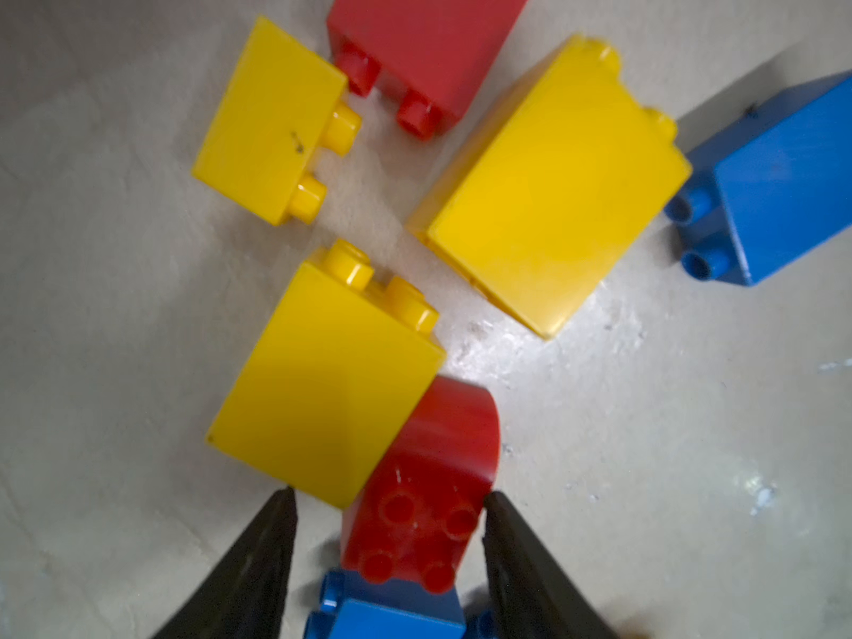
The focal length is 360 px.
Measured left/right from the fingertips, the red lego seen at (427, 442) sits 1 cm right.
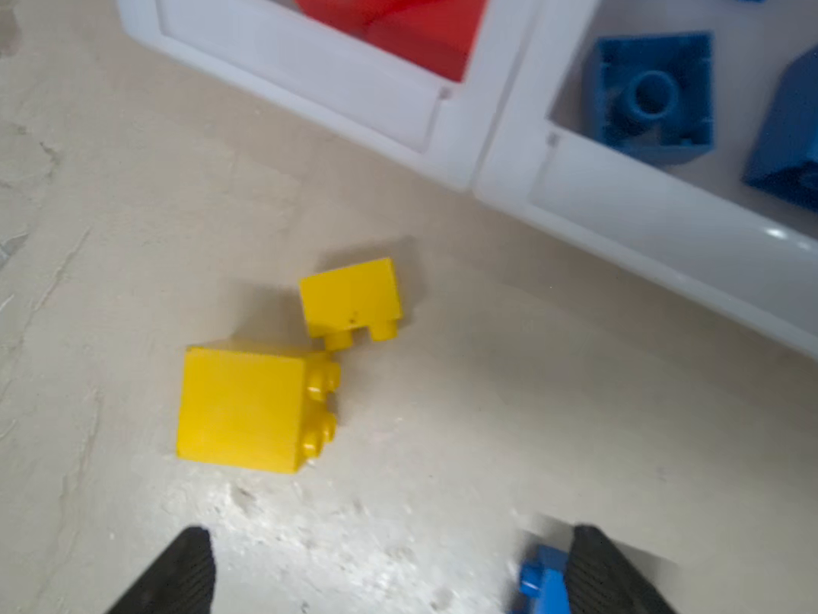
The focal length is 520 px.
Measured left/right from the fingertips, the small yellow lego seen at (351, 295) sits 1 cm left.
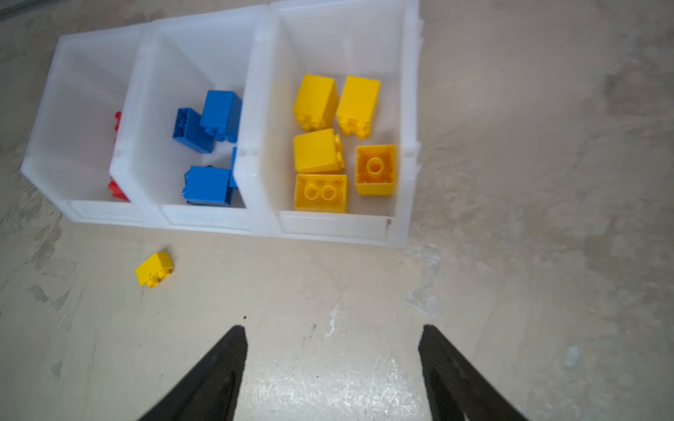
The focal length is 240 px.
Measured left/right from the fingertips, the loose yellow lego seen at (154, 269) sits 19 cm left.
